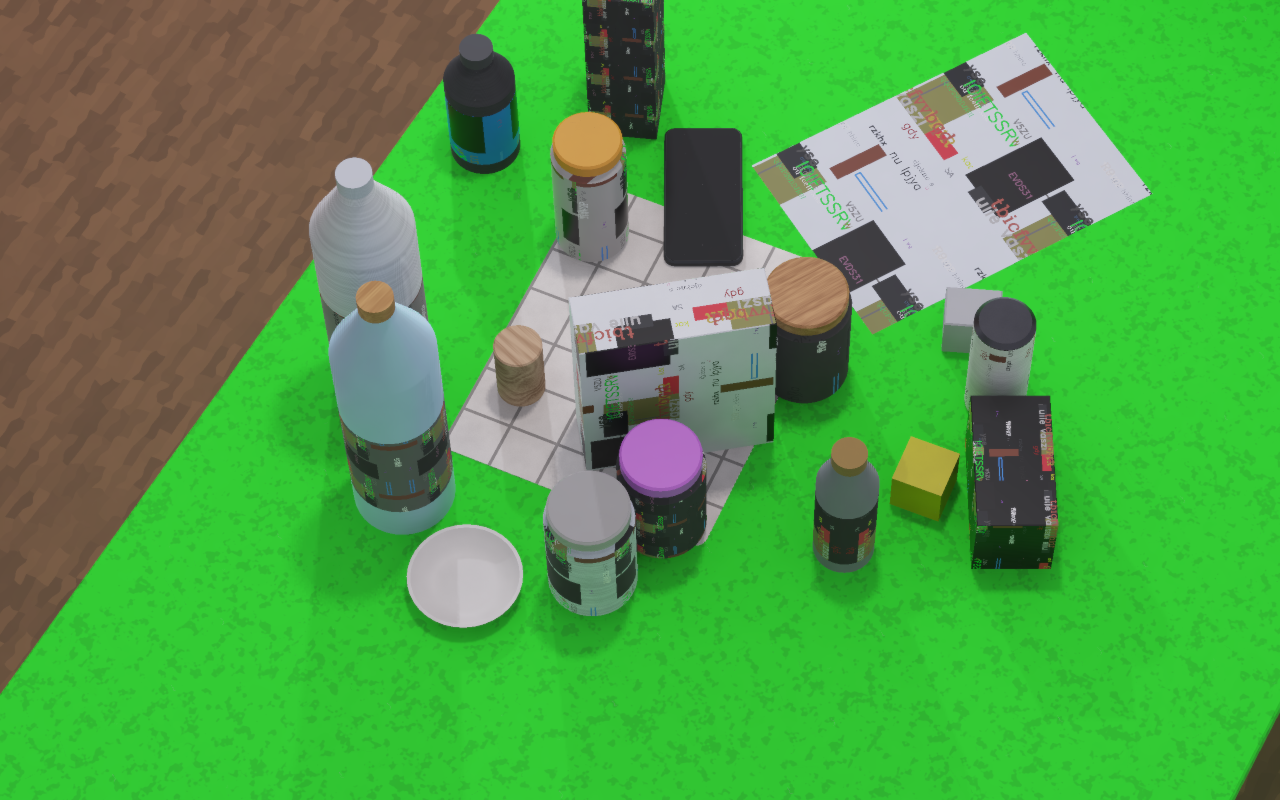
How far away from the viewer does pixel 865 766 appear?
287.4cm

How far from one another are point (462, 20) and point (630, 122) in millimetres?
919

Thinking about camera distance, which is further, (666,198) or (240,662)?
(666,198)

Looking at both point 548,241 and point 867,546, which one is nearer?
point 867,546

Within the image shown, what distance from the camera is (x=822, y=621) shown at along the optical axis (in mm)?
2944

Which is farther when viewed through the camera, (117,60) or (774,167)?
(117,60)

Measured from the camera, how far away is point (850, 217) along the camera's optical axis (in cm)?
315.2

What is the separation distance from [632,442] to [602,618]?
6.31 inches

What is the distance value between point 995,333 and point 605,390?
0.33 meters

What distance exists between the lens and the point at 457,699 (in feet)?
9.56

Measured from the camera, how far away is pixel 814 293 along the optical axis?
2961 millimetres

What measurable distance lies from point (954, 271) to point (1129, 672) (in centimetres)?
42.0

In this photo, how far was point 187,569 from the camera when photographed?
117.33 inches

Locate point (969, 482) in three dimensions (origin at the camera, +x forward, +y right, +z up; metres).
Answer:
(2.980, 0.281, -0.070)

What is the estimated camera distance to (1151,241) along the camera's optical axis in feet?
10.28

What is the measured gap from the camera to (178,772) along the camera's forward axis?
288.3 centimetres

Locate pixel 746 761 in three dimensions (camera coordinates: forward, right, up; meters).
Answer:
(2.879, 0.088, -0.298)
